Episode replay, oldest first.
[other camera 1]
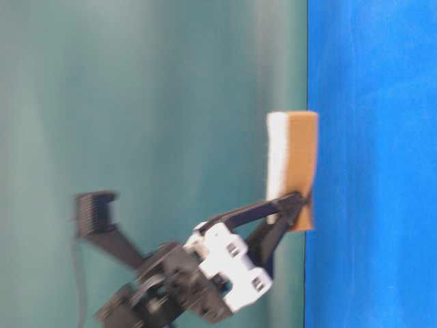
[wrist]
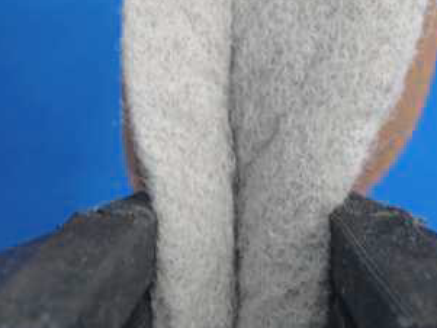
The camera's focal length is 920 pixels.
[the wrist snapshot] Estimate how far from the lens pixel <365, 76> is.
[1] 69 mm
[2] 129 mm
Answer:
2
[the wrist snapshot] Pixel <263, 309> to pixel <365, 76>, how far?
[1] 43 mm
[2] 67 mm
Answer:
1
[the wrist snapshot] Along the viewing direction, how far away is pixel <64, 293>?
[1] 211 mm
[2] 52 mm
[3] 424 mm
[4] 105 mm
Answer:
4
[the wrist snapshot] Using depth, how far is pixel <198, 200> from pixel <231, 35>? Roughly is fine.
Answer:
26 mm.
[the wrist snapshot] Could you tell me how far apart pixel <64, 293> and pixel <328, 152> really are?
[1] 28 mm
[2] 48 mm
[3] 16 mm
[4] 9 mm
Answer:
2
